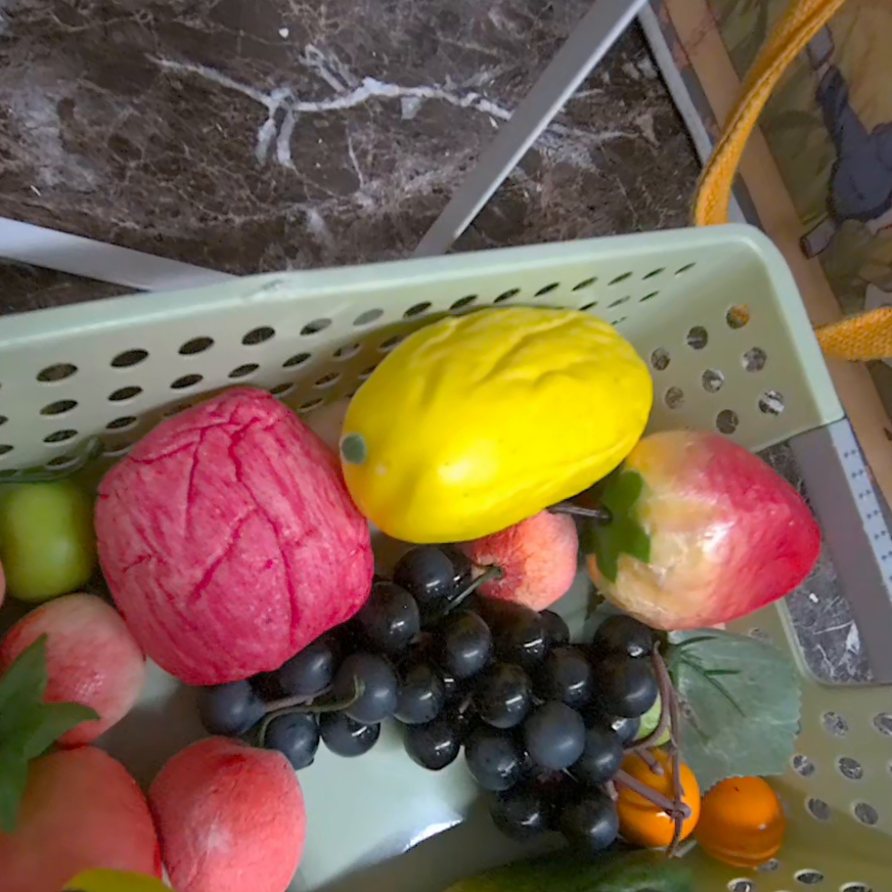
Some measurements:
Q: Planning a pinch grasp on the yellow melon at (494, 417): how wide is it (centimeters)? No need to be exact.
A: 5 cm
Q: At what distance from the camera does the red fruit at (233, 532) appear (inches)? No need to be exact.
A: 6 in
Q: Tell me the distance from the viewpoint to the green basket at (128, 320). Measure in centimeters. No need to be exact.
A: 13 cm
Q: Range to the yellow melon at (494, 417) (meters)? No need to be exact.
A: 0.15 m
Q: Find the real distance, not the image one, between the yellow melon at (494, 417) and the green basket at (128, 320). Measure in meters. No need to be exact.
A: 0.08 m
